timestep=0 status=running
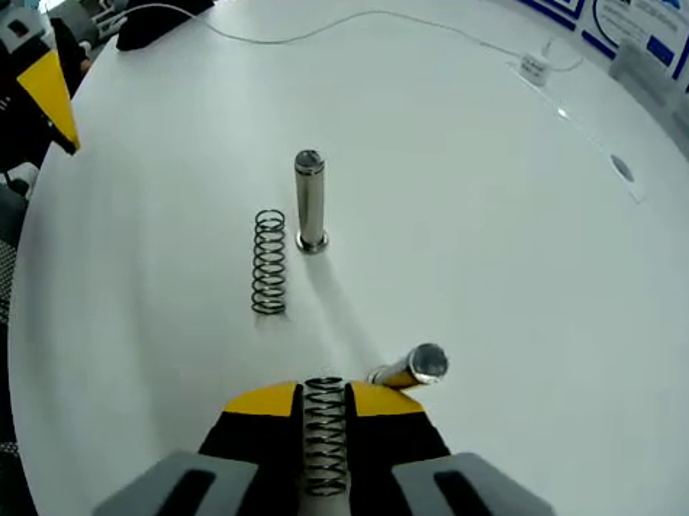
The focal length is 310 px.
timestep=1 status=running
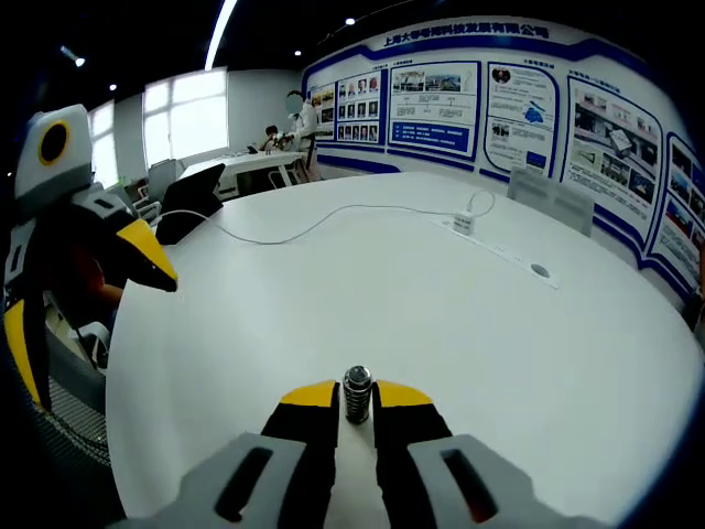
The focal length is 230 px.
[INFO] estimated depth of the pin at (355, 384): 10.8 cm
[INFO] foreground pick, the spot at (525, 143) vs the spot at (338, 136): the spot at (525, 143)
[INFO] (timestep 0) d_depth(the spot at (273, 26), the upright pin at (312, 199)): 20.0 cm
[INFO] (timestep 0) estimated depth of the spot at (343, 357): 13.1 cm
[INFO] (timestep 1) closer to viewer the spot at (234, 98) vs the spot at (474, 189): the spot at (474, 189)
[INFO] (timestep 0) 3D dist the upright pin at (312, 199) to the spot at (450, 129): 15.8 cm
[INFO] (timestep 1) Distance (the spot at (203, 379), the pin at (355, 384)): 13.8 cm
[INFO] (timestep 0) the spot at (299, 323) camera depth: 13.7 cm
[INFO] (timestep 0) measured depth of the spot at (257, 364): 12.6 cm
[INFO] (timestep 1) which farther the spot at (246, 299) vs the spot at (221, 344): the spot at (246, 299)
